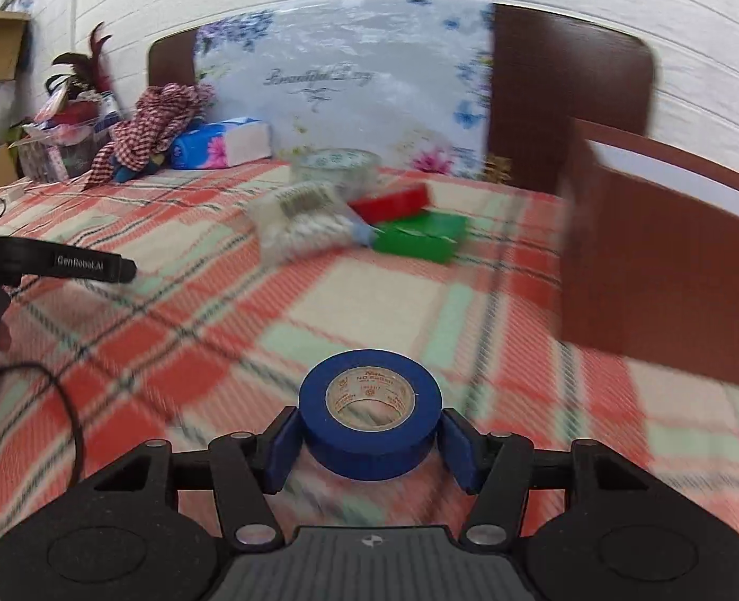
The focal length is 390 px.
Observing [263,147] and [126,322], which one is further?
[263,147]

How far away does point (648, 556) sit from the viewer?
39mm

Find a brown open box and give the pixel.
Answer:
(686, 281)

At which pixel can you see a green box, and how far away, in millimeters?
(419, 236), 275 millimeters

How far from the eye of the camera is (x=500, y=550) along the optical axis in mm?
50

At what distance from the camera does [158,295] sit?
0.231m

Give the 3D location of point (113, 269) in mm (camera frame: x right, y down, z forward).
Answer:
(-157, -21, 203)

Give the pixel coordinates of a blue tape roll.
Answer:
[371, 414]

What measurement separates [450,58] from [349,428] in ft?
1.511

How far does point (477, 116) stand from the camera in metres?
0.433

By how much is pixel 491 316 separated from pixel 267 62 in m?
0.508

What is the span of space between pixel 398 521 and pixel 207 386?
105 mm

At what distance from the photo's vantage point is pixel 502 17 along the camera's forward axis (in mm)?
358

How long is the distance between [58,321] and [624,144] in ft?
1.498

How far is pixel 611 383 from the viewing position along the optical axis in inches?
6.83

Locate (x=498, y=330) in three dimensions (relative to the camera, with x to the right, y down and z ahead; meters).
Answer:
(0.072, 0.016, 0.210)

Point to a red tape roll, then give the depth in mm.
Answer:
(395, 201), 295 mm

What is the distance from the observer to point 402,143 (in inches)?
19.22

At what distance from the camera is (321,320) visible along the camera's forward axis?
21.4 cm

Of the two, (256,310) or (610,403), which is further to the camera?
(256,310)

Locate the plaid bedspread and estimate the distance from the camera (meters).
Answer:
(368, 297), 0.235 meters

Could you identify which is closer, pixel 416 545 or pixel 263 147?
pixel 416 545
